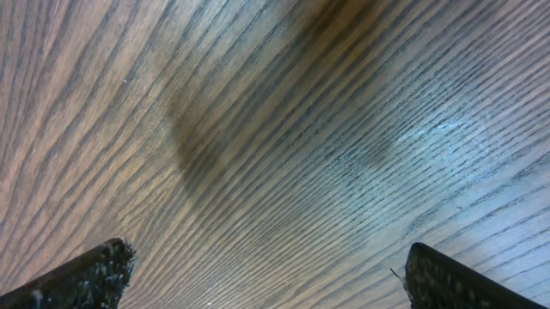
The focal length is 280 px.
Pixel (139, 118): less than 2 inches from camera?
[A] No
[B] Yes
[A]
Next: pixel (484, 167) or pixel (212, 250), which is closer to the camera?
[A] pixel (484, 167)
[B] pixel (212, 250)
[A]
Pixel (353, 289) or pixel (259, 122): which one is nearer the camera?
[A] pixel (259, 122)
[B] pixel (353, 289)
[A]
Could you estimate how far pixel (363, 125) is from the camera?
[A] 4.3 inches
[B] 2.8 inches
[A]
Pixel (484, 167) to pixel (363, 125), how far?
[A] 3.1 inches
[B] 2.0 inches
[B]
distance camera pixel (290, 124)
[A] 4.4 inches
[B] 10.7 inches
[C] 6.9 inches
[A]
